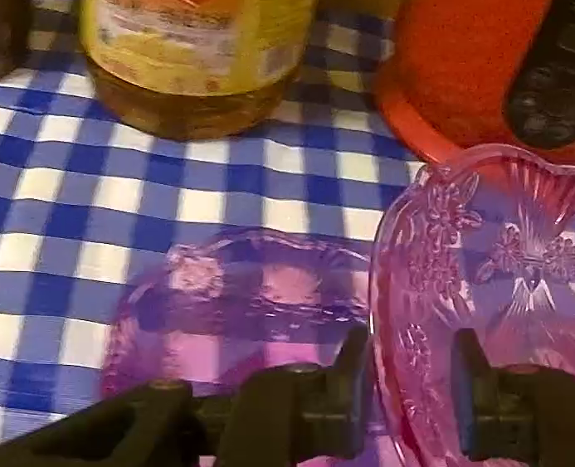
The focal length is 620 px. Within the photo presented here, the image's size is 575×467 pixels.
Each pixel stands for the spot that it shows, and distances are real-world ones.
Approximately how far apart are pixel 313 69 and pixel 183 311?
0.902 ft

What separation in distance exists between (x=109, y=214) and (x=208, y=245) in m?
0.067

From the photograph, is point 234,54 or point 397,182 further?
point 397,182

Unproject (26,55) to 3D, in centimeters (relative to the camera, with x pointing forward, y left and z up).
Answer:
(46.6, 22.2, 13.9)

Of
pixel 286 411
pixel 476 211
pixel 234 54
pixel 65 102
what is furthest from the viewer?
pixel 65 102

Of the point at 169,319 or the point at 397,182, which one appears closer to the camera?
the point at 169,319

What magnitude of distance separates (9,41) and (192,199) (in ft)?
0.676

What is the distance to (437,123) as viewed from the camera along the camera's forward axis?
0.456m

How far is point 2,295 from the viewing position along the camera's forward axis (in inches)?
12.69

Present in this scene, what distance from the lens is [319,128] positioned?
0.473 meters

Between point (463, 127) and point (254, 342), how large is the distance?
0.735 feet

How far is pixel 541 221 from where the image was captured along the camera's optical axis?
0.224 m

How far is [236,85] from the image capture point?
404 millimetres

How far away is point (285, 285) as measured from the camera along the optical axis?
367mm

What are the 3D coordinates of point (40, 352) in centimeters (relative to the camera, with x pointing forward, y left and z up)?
(30.6, 13.3, -6.3)

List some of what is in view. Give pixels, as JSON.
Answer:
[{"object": "tilted pink bowl", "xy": [549, 280]}]

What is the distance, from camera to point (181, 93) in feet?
1.307

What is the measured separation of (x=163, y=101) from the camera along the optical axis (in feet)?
1.334
